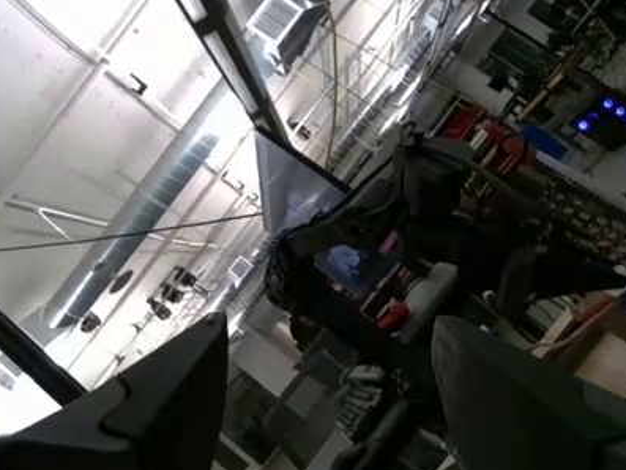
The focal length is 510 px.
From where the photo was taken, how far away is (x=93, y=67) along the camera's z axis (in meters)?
3.074

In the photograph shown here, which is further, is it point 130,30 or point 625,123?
point 625,123

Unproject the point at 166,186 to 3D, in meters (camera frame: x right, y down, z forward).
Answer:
(-1.135, -0.370, 3.939)

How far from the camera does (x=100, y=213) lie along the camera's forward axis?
13.606ft

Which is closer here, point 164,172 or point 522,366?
point 522,366

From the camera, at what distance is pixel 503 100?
5.303 meters

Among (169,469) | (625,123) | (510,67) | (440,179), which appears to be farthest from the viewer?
(510,67)

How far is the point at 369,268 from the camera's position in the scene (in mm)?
1294

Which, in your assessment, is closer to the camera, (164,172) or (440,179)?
(440,179)

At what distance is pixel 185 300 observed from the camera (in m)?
5.167

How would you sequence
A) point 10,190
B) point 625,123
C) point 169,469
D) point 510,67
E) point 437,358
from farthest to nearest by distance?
point 510,67 → point 625,123 → point 10,190 → point 437,358 → point 169,469

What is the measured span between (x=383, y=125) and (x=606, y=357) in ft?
16.311

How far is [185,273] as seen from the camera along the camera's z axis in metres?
5.143

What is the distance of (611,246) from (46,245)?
396.3 cm

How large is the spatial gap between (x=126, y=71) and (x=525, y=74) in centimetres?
376.0

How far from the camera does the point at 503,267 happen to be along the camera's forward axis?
0.516 meters

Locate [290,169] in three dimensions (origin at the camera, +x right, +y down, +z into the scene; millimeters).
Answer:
(-56, -160, 1277)

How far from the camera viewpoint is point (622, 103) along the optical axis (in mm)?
4633

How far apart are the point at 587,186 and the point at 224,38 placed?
2.282m

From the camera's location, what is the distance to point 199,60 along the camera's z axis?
155.25 inches

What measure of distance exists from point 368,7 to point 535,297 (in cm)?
531.6

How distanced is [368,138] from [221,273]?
2.073 m

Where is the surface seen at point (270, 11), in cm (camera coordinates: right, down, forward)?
(-32.9, -169.6, 395.1)
